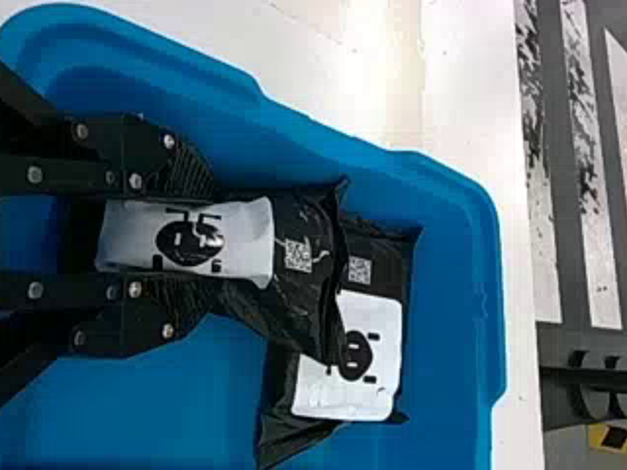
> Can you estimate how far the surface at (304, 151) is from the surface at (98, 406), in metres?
approximately 0.131 meters
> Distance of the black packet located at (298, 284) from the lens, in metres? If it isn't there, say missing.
approximately 0.178 meters
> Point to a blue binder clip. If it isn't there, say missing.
missing
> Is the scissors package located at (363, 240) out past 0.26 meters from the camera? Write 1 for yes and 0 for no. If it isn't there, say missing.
missing
